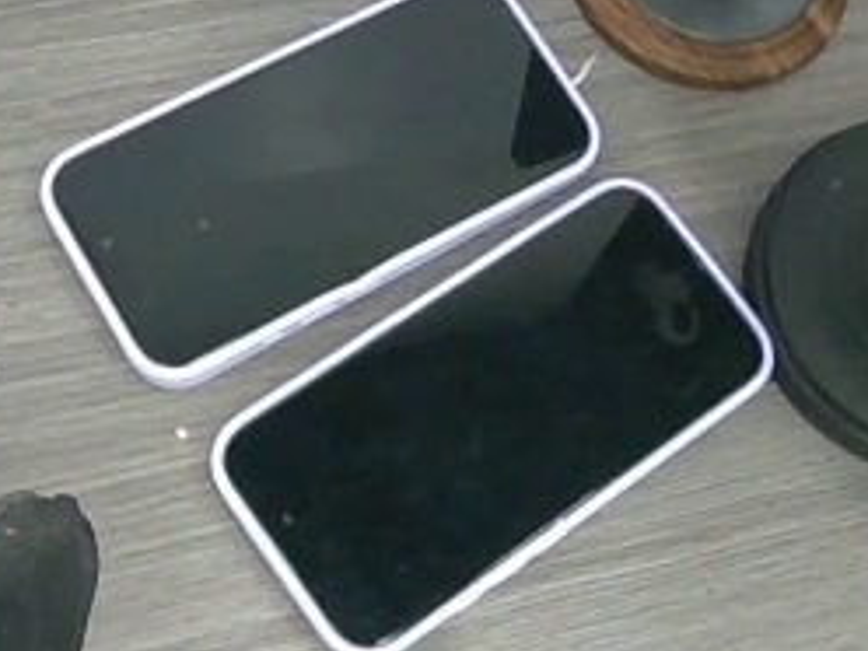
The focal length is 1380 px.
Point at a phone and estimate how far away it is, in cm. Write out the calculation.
Pixel: (344, 159)
Edges: (89, 290), (545, 44)
Apparent size = sqrt((545 - 89)^2 + (290 - 44)^2) = 518 px
Physical size: about 15.0 cm
Distance from the camera = focal length * physical size / apparent size = 1380 * 15.0 / 518 = 40.0 cm
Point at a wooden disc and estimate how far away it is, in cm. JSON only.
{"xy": [715, 64], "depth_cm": 42.2}
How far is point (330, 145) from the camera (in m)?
0.390
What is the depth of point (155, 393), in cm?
37.1
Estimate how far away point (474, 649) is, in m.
0.362
